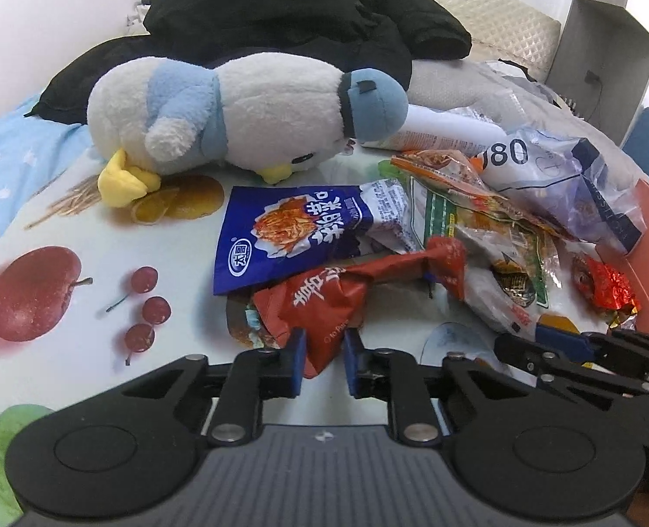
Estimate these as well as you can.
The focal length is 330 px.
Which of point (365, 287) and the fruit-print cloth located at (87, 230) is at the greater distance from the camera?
fruit-print cloth located at (87, 230)
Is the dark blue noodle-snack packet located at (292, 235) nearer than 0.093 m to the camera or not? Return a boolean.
false
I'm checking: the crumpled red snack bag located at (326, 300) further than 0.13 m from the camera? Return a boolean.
true
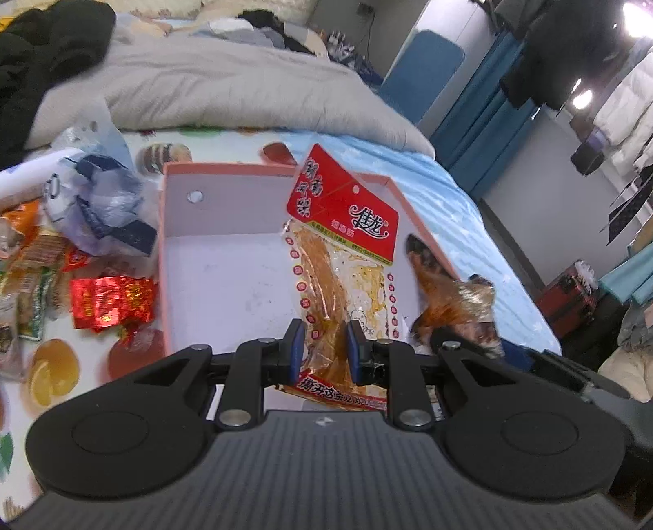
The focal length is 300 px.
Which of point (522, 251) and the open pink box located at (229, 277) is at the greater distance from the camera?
point (522, 251)
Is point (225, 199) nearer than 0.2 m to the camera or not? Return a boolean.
false
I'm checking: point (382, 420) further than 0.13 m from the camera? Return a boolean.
false
